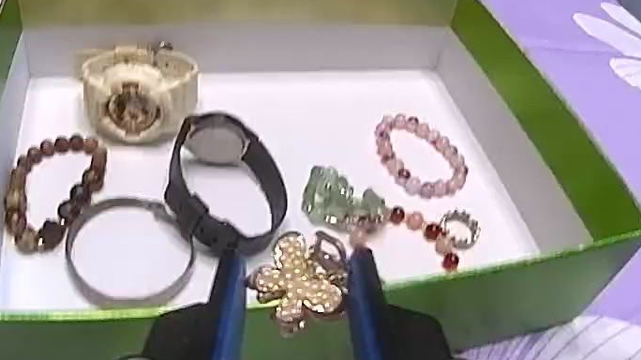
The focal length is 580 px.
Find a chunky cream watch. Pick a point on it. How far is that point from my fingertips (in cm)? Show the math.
Where the fingertips would meet: at (292, 268), depth ~ 13.1 cm
Chunky cream watch: at (140, 93), depth ~ 28.4 cm
Forward = object depth - fingertip depth = 28.4 - 13.1 = 15.3 cm
Right of the fingertips ~ -7.7 cm
Down from the fingertips ~ -4.8 cm
Total distance = sqrt(forward**2 + right**2 + down**2) = sqrt(15.3**2 + (-7.7)**2 + (-4.8)**2) = 17.8 cm
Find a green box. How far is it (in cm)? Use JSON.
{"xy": [364, 33], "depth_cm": 36.1}
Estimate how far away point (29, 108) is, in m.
0.309
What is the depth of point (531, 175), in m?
0.295
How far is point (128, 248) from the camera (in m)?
0.253
